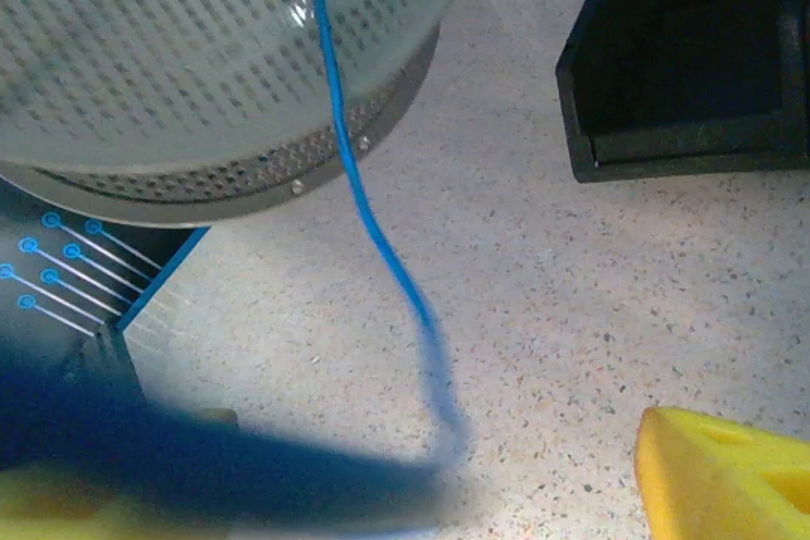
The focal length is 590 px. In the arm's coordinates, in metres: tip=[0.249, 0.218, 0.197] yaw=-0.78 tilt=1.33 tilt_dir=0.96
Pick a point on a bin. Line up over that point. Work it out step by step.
Bin: at (697, 50)
Where the gripper would land: below the picture
Gap right in the picture ~ 0.092 m
Gap up in the picture ~ 0.308 m
Picture right, in the arm's axes = (cos(yaw), sin(yaw)) = (cos(-0.78), sin(-0.78)) = (0.711, -0.703)
Picture up, in the arm's axes = (-sin(yaw), cos(yaw)) = (0.703, 0.711)
Move = gap right * picture right + gap up * picture up = 0.092 * (0.711, -0.703) + 0.308 * (0.703, 0.711) = (0.282, 0.154) m
Goal = tip + move = (0.249, 0.218) + (0.282, 0.154) = (0.531, 0.372) m
Distance to move = sqrt(0.282**2 + 0.154**2) = 0.321 m
Lined up before the move (within 0.02 m)? 0.321 >= 0.02, so no
